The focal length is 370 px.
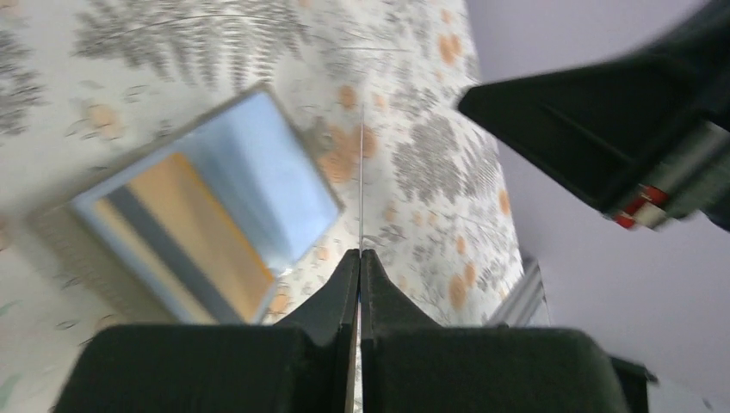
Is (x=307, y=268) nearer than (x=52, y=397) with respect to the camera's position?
No

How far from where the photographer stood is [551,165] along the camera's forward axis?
0.172 meters

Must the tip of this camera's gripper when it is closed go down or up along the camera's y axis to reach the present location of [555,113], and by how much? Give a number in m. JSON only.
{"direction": "up", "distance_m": 0.063}

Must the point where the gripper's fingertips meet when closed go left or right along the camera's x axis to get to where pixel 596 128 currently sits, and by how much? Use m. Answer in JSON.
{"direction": "right", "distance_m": 0.103}

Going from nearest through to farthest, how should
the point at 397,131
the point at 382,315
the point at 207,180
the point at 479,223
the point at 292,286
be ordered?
the point at 382,315 → the point at 207,180 → the point at 292,286 → the point at 397,131 → the point at 479,223

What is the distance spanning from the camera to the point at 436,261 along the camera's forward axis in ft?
1.256

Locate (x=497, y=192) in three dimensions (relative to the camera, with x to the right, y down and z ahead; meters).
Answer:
(0.192, -0.027, 0.547)

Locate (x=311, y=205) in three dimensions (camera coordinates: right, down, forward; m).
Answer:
(-0.037, -0.003, 0.243)

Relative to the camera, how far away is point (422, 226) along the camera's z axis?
1.214 ft

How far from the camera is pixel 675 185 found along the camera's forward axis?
0.147m

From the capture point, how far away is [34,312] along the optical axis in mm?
141

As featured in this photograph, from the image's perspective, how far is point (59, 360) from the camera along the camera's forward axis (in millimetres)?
145

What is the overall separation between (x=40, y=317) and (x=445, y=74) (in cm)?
44.8

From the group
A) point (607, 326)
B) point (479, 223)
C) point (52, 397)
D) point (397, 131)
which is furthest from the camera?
point (607, 326)

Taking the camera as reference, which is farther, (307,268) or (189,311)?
(307,268)

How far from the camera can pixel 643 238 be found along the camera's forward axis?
54.2cm

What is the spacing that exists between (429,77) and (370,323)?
1.324 ft

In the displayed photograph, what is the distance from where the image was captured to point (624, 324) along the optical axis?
59.0 centimetres

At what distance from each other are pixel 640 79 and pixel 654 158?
33mm

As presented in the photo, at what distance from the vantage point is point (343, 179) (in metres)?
0.290

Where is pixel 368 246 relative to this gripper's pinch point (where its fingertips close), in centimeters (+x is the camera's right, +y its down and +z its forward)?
(0.3, 1.1, 15.2)

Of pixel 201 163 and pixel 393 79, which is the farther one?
pixel 393 79

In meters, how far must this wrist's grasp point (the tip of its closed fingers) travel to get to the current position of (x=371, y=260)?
0.020

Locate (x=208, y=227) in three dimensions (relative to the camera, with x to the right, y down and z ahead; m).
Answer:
(-0.077, 0.008, 0.181)

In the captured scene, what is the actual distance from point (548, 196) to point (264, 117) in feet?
1.717

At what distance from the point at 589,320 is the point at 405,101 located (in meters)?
0.512
